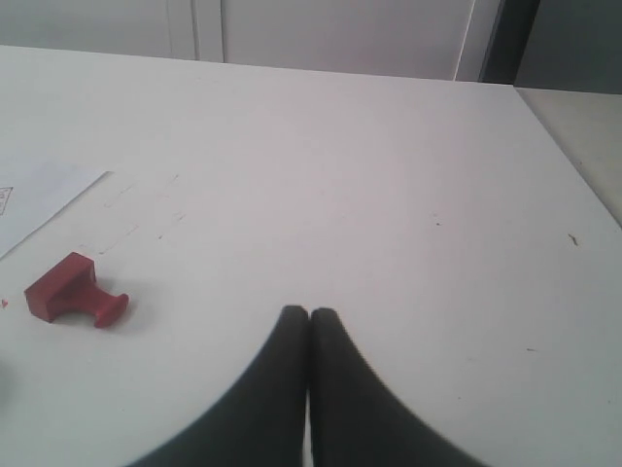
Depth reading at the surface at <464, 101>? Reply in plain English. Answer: Depth: 62.6 centimeters.
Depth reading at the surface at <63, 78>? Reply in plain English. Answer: Depth: 64.4 centimeters.
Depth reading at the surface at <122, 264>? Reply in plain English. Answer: Depth: 36.5 centimeters.
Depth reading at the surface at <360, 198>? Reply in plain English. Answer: Depth: 44.1 centimeters.
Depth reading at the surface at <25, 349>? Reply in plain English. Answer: Depth: 30.3 centimeters.
